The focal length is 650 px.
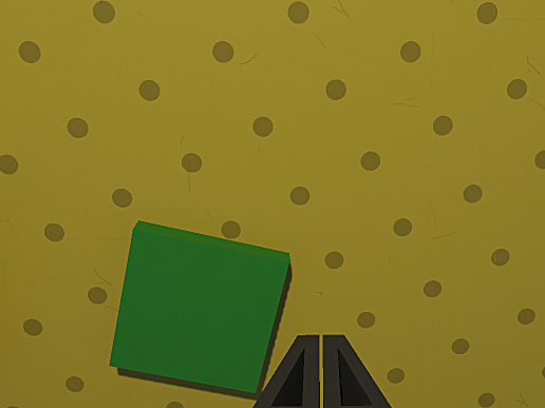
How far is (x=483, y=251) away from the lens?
25.0 cm

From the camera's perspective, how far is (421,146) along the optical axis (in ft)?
0.780

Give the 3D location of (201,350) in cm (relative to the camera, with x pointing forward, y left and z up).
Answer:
(25.4, 2.8, -5.7)

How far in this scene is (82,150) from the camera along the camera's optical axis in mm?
241

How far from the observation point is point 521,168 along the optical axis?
0.239 metres

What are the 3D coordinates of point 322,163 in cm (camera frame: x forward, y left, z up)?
(24.0, -1.9, 1.5)

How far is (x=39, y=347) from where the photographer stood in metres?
0.265

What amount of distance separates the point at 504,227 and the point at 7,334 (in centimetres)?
20.0

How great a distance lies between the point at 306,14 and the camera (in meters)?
0.225

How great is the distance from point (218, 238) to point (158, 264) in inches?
0.93

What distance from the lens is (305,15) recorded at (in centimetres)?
22.5

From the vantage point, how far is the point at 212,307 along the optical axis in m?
0.248

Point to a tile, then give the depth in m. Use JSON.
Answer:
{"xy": [198, 307], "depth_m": 0.248}
